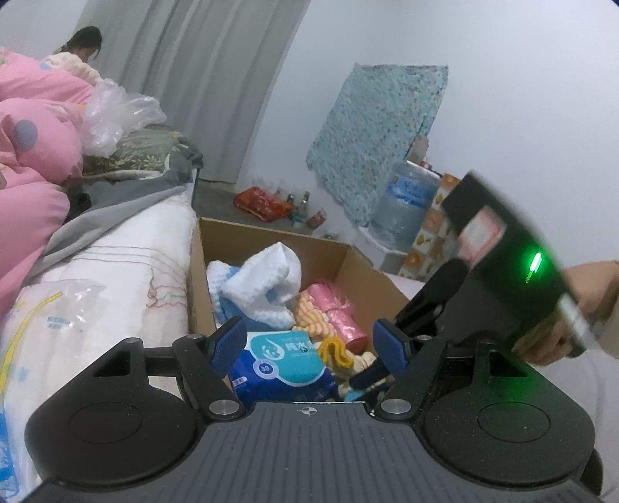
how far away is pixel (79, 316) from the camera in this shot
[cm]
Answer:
roughly 15.6 cm
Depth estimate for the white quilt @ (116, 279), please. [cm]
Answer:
roughly 22.7 cm
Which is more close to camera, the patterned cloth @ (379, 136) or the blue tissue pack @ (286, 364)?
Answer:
the blue tissue pack
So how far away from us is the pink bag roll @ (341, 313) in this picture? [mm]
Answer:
roughly 362 mm
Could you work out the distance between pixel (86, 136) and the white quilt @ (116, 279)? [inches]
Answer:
roughly 15.4 in
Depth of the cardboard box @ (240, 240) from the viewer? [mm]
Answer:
roughly 335 mm
